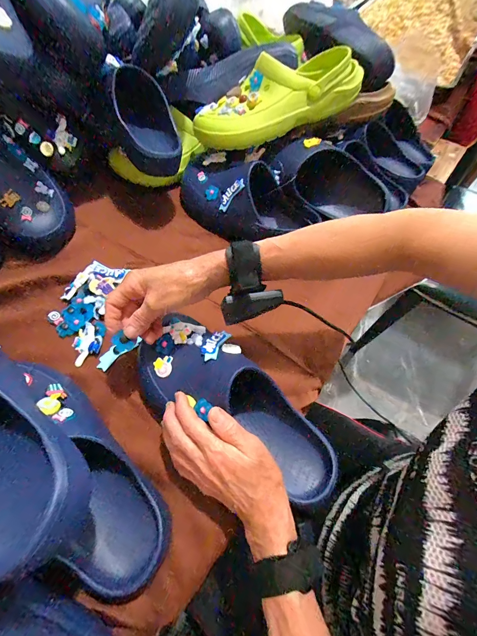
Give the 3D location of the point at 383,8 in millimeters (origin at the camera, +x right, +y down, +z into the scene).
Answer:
(453, -968, 929)

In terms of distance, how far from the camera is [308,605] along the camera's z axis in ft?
0.796

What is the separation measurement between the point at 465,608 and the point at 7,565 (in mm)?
335

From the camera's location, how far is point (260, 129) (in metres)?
0.495

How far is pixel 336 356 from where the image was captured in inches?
18.04

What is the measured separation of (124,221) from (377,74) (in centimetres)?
60.3

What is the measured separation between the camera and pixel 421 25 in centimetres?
84.8

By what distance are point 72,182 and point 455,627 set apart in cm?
68.1

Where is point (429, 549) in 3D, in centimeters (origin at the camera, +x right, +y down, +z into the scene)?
(12.7, 15.4, 19.8)

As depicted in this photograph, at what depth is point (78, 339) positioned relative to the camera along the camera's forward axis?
42.8 centimetres

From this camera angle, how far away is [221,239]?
54.6 cm

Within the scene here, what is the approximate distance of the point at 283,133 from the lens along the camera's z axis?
50.2 cm

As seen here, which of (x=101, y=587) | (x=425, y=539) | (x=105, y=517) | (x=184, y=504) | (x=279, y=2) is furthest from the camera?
(x=279, y=2)

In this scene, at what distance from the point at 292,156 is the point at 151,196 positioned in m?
0.274

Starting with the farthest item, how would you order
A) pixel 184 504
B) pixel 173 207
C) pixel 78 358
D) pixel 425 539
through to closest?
pixel 173 207 → pixel 78 358 → pixel 184 504 → pixel 425 539

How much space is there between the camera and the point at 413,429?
1021 mm

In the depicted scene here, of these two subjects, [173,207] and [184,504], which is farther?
[173,207]

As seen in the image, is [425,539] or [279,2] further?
[279,2]

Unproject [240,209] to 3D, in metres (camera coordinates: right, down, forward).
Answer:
(0.004, -0.184, 0.502)

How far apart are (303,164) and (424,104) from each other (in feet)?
1.731

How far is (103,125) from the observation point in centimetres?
51.3

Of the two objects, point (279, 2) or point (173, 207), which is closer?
point (173, 207)

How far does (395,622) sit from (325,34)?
0.871m
